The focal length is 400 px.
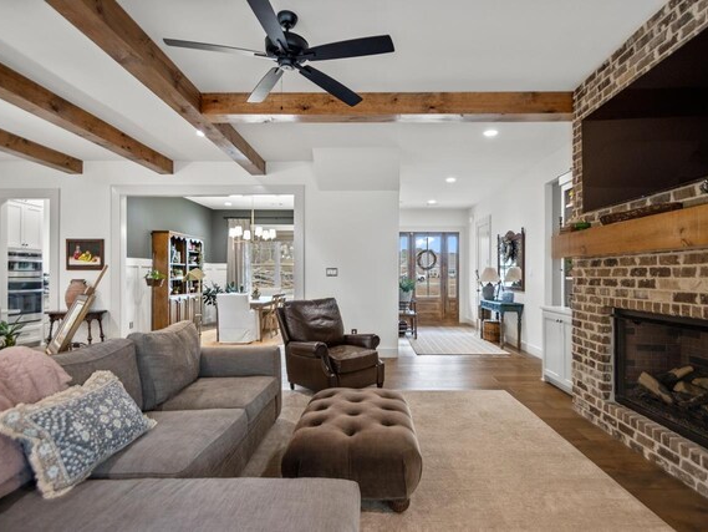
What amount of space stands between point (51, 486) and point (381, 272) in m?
4.52

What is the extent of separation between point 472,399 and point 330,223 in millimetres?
3072

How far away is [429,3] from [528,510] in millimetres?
2867

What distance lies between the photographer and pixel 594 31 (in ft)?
8.66

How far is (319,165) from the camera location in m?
5.24

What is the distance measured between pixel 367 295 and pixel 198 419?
375 cm

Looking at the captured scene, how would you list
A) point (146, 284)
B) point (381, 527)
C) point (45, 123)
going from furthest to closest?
1. point (146, 284)
2. point (45, 123)
3. point (381, 527)

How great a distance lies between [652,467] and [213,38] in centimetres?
400

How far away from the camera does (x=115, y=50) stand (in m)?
2.45

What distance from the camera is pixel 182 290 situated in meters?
8.03

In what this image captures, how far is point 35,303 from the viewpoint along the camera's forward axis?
644 centimetres

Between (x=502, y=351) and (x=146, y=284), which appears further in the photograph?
(x=146, y=284)

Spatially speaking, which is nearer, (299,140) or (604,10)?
(604,10)

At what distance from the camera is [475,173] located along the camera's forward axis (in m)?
6.16

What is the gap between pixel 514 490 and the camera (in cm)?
218

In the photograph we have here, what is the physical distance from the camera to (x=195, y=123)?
3.69 metres

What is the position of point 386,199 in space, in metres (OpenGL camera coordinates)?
(0.46, 0.94, -5.64)

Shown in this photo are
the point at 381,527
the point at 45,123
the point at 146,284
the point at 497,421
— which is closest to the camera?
the point at 381,527

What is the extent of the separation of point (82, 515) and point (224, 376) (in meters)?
1.65

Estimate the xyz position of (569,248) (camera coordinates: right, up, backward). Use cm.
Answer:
(173, 14, -316)

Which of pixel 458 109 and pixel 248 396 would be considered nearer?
pixel 248 396

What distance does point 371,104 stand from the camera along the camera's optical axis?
138 inches

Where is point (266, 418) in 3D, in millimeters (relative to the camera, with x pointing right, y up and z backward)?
(-618, -1080, -2842)
